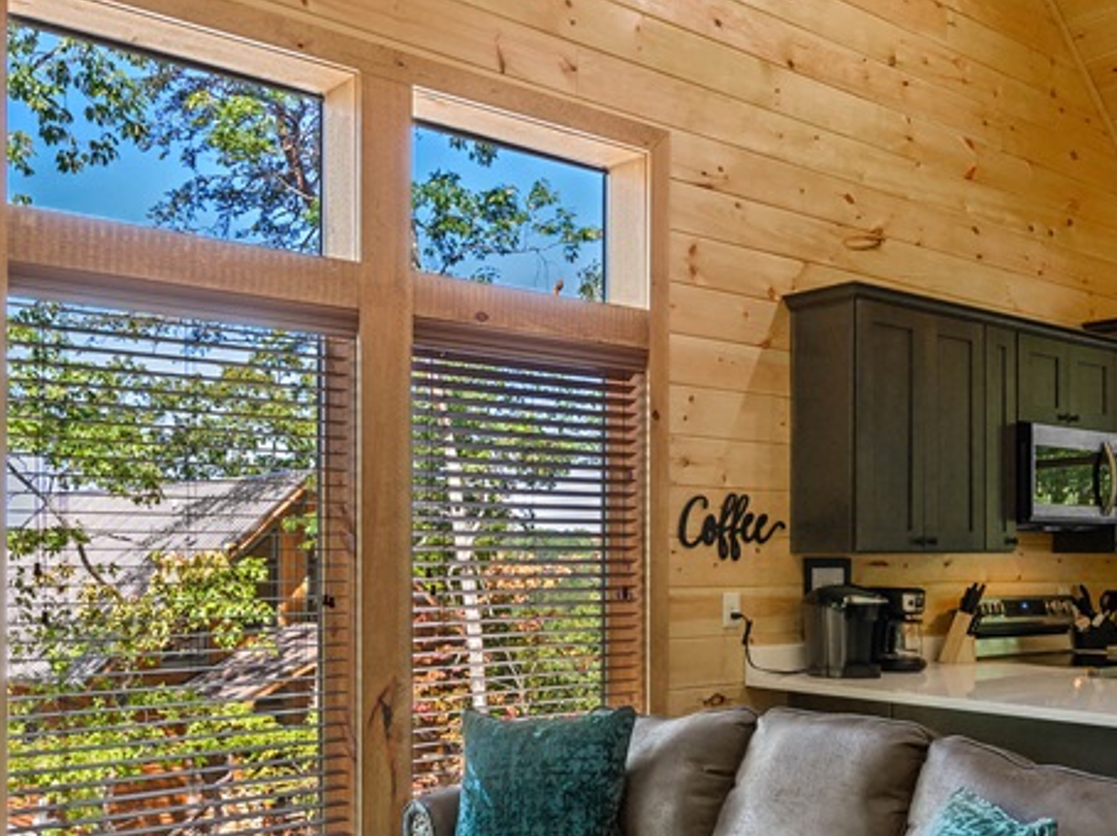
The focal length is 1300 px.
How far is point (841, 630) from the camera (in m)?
4.770
